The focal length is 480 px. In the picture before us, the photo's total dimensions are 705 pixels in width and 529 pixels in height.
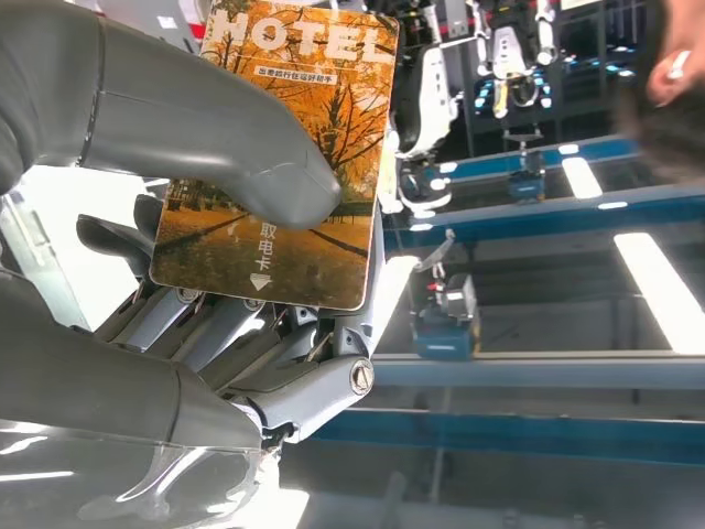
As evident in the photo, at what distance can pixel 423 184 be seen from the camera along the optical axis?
210.3 cm

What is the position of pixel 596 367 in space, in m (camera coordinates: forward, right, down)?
(2.129, 1.067, 0.453)

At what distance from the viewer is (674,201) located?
364.9cm

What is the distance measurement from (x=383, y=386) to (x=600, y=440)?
43.05 inches

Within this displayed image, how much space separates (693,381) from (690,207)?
2.158 meters

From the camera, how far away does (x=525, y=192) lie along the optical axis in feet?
13.775

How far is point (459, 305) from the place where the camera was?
2183mm

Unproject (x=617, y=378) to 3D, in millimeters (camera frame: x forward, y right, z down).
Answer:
(2112, 1148, 497)

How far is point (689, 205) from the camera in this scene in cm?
361.3

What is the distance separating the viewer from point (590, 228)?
395.7cm

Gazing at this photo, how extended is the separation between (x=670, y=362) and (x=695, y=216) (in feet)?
7.078

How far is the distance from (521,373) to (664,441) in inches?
23.85

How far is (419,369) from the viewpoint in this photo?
2489mm

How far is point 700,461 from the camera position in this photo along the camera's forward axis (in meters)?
1.791
